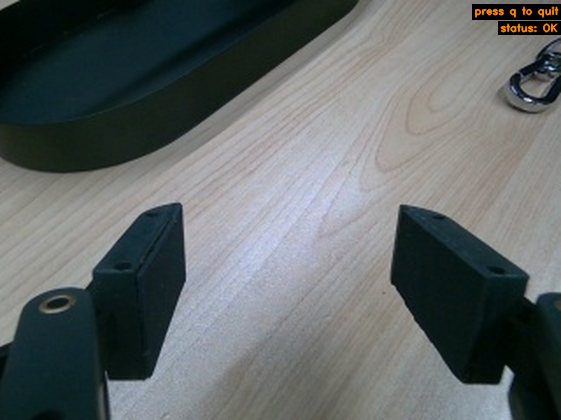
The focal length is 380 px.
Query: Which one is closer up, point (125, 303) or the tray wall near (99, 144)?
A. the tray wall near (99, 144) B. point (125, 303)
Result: B. point (125, 303)
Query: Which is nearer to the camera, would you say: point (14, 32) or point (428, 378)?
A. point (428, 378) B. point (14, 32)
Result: A. point (428, 378)
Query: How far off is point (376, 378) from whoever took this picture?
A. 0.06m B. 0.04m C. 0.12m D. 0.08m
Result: C. 0.12m
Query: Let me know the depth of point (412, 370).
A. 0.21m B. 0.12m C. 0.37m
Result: B. 0.12m
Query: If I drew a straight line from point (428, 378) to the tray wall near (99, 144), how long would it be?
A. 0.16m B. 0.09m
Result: A. 0.16m
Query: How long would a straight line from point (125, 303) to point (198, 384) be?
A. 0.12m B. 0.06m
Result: B. 0.06m
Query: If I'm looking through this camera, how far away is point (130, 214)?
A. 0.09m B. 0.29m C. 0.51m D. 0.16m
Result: D. 0.16m
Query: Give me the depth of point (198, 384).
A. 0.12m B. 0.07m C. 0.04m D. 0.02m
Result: A. 0.12m
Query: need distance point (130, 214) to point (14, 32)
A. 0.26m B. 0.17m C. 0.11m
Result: B. 0.17m
